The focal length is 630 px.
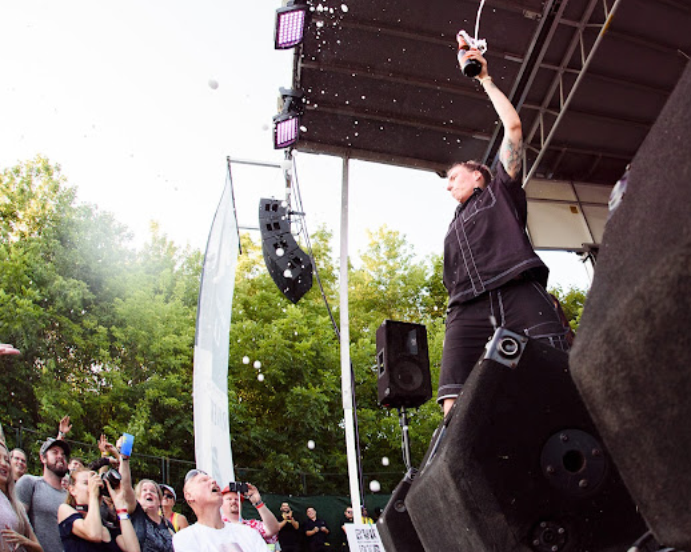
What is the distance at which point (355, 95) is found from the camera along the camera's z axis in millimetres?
7147

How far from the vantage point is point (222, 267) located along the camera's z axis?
21.7 ft

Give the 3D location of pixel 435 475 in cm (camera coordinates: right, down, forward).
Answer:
(23, 50, 161)

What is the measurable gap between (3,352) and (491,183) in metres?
1.94

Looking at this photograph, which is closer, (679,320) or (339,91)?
(679,320)

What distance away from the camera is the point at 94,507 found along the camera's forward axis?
2908mm

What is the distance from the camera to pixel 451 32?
6.57 meters

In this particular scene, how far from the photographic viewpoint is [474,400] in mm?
1501

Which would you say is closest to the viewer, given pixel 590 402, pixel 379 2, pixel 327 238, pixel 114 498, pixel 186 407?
pixel 590 402

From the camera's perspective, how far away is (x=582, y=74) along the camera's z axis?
681cm

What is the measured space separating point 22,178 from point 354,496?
14719 millimetres

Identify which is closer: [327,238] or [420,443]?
[420,443]

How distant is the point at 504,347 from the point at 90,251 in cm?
1628

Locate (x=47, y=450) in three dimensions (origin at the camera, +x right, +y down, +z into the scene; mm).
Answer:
(-1835, 1070, 3893)

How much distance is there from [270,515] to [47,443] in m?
1.86

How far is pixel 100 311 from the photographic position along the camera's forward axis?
15.2 m

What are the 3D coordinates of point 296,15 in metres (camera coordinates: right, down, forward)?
(-0.48, -2.55, 6.09)

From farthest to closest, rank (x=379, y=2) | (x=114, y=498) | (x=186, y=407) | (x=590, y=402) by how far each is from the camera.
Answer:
(x=186, y=407) > (x=379, y=2) > (x=114, y=498) > (x=590, y=402)

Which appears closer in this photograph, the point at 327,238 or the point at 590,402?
the point at 590,402

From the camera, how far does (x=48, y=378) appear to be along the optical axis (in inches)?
507

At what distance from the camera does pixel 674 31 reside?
6.93 meters

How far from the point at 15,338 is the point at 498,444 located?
1414cm

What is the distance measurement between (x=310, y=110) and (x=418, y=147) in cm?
144
